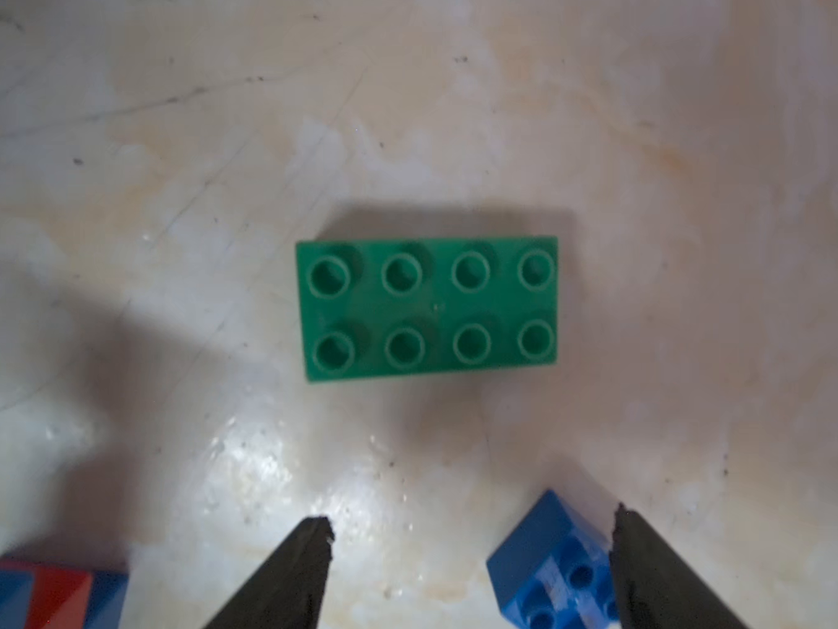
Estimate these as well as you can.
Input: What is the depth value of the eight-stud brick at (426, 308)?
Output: 10.2 cm
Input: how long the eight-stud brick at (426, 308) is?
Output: 6.3 cm
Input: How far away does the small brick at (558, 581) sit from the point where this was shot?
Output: 11.9 cm
